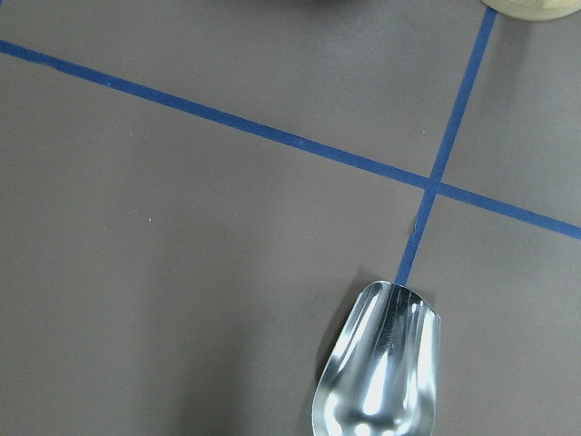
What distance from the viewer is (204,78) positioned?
354 millimetres

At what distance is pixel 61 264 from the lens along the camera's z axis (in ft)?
1.168

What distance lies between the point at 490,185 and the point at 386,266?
0.113 m

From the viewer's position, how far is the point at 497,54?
0.357 meters

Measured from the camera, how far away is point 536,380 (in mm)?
363

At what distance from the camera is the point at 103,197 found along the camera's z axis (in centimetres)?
35.5

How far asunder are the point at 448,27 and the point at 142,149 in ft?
0.912

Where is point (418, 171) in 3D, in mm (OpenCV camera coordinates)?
(108, -39, 358)

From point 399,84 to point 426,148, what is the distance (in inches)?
2.32

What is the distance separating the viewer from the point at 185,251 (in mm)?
357

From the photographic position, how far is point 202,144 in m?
0.355

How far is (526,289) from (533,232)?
0.050 metres

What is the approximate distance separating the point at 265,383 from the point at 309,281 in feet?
0.315

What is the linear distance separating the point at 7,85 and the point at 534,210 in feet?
1.509

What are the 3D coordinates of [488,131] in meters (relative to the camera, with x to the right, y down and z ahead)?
(0.168, -0.073, 0.358)

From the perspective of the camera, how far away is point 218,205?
0.357 meters

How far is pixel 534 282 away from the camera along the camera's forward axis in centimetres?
36.1

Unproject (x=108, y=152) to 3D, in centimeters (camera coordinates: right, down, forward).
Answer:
(-15.5, -5.4, 35.4)
